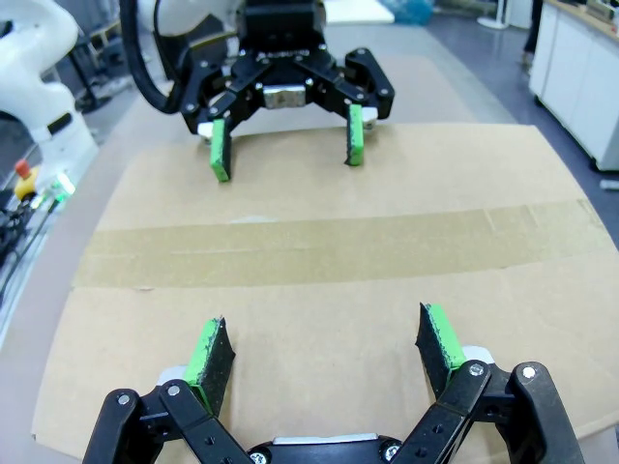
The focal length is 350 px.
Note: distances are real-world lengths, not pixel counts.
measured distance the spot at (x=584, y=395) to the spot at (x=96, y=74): 4061 millimeters
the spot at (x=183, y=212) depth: 317 millimeters
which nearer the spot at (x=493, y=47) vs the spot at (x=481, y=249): The spot at (x=481, y=249)
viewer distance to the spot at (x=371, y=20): 1046 millimeters
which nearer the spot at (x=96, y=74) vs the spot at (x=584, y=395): The spot at (x=584, y=395)
